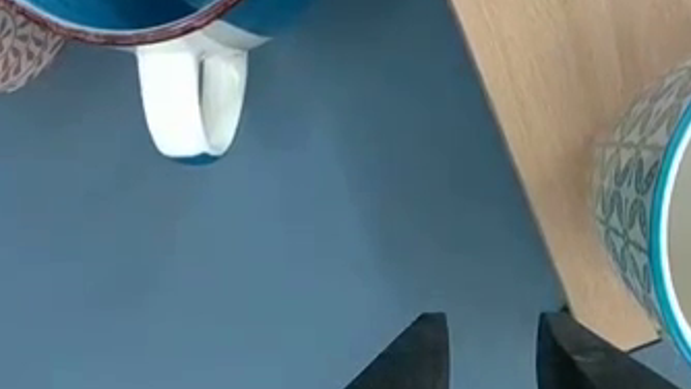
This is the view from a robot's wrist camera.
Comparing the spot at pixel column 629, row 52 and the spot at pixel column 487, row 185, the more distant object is the spot at pixel column 487, row 185.
